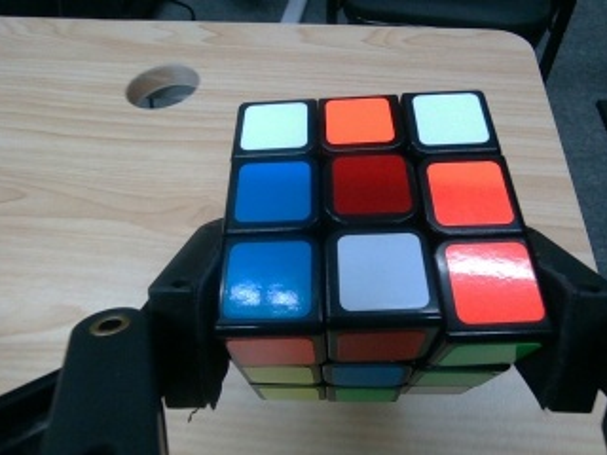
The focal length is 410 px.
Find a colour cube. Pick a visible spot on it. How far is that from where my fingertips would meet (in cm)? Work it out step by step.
Where the fingertips would meet: at (354, 251), depth ≈ 11.2 cm
Colour cube: at (382, 306), depth ≈ 6.2 cm
Ahead = object depth - fingertip depth = 6.2 - 11.2 = -5.0 cm
Right of the fingertips ≈ 0.0 cm
Down from the fingertips ≈ 0.5 cm
Total distance = sqrt(ahead^2 + right^2 + down^2) = sqrt((-5.0)^2 + 0.0^2 + 0.5^2) = 5.0 cm
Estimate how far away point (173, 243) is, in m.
0.201
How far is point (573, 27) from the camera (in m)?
1.436
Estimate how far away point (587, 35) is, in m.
1.408
